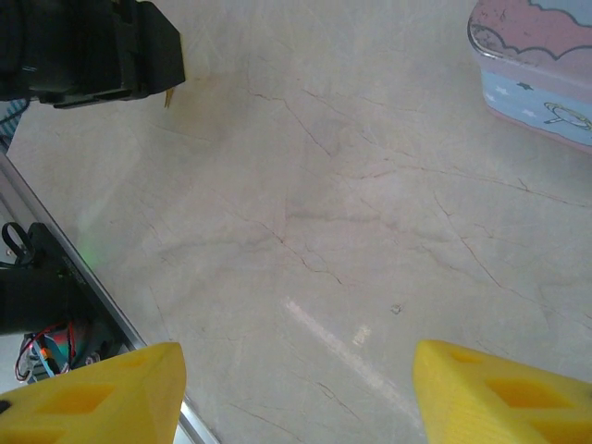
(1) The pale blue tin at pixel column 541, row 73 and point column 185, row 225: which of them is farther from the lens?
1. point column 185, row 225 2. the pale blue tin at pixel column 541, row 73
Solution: 1.
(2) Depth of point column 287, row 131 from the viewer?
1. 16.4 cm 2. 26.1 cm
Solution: 2.
